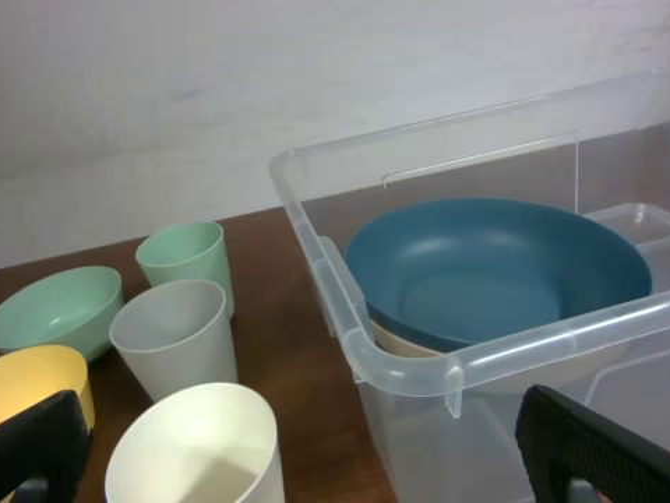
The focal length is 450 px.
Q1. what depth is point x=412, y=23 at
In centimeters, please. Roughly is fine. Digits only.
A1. 57

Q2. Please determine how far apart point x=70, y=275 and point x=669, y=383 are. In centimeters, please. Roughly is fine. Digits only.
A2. 48

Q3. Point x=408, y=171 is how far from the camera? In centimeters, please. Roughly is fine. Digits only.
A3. 41

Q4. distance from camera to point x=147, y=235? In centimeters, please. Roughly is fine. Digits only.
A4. 61

